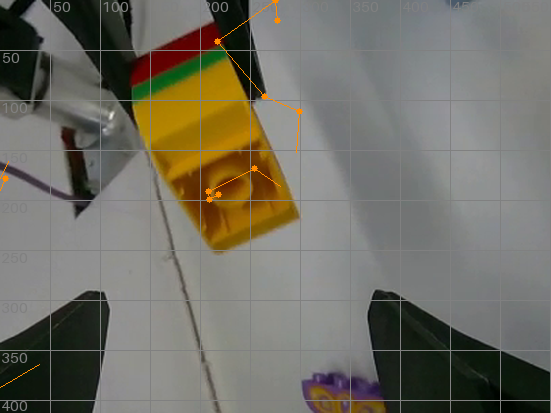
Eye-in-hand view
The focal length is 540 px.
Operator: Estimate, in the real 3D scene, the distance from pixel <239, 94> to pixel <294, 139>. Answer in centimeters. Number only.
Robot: 25.9
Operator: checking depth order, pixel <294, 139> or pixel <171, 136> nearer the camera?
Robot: pixel <171, 136>
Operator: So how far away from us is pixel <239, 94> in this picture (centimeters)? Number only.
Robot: 14.8
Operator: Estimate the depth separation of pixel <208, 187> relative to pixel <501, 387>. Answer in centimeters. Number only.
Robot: 8.0
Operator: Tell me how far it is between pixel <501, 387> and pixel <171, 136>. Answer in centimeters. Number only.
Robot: 10.4
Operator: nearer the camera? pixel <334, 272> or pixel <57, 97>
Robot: pixel <334, 272>
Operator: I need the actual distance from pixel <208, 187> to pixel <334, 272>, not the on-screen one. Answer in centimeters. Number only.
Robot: 21.0
